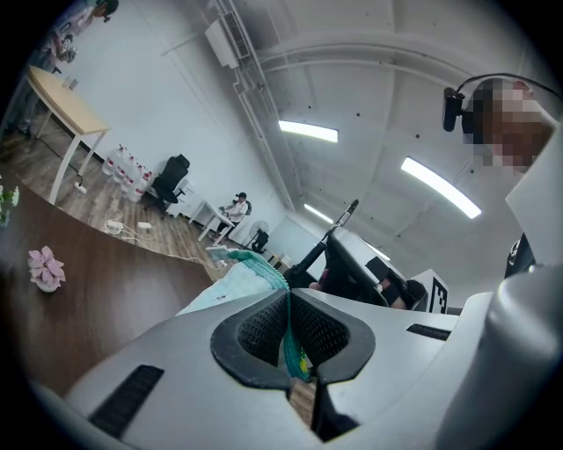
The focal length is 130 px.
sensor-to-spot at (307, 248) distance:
5.32 m.
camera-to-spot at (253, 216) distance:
4.93 m.
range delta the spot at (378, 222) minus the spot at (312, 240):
-1.44 m.
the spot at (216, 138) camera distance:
2.53 m.
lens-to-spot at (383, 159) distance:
2.24 m.
